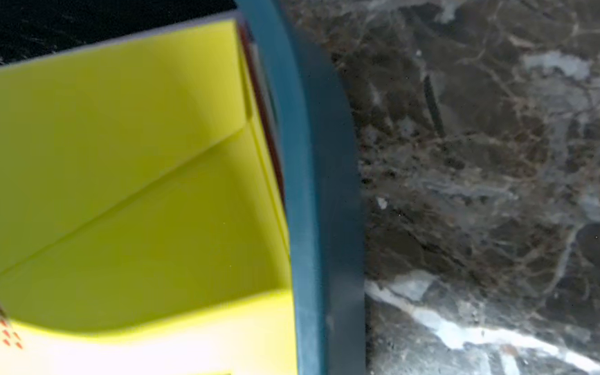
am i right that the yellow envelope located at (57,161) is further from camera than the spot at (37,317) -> no
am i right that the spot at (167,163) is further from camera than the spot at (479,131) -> no
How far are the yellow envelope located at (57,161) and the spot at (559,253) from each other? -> 13.1 centimetres
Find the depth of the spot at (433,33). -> The depth is 13.0 centimetres.
